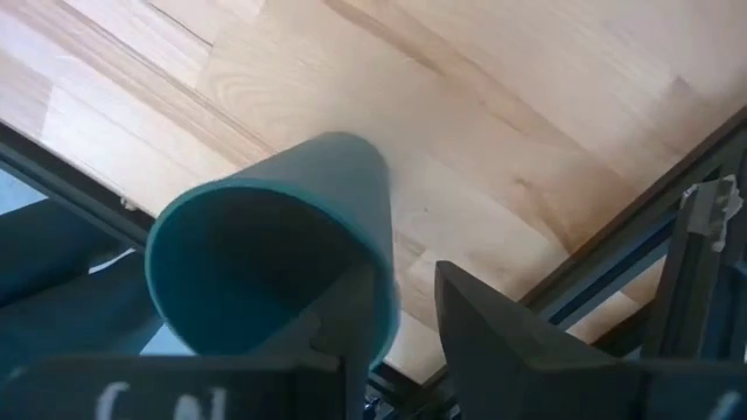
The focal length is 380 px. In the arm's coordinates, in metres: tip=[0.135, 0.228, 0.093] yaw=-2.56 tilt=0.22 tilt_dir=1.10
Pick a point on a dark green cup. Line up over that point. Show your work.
Dark green cup: pixel (274, 250)
Going straight down, the gripper lands at: (410, 276)
Offset right in the picture ≈ -0.059 m
Offset up in the picture ≈ -0.019 m, after correcting for the viewing angle (in raw pixels, the point is above the landing spot)
Picture right, in the arm's axes = (cos(yaw), sin(yaw)) = (cos(-2.56), sin(-2.56)) = (-0.836, -0.549)
Picture up, in the arm's axes = (-sin(yaw), cos(yaw)) = (0.549, -0.836)
Move = offset right * picture right + offset up * picture up = -0.059 * (-0.836, -0.549) + (-0.019) * (0.549, -0.836) = (0.039, 0.048) m
Goal = tip + move = (0.135, 0.228) + (0.039, 0.048) = (0.174, 0.276) m
Distance to move = sqrt(0.039^2 + 0.048^2) = 0.062 m
Lined up before moving (within 0.02 m)? 0.062 >= 0.02, so no
